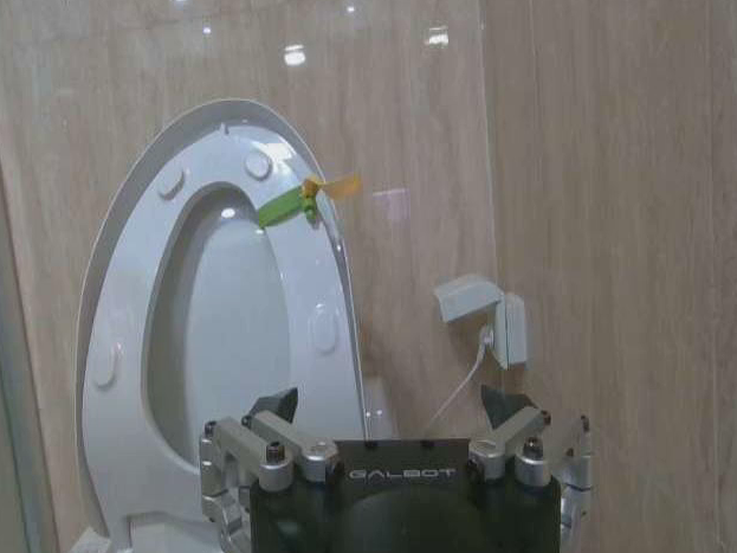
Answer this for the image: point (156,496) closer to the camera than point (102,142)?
Yes
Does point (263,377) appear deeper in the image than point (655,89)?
Yes
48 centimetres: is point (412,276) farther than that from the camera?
Yes
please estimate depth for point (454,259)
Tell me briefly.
Close to 82 centimetres.
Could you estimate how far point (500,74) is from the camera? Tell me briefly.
Somewhere near 72 centimetres.
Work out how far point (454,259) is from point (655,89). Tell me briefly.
approx 49 centimetres
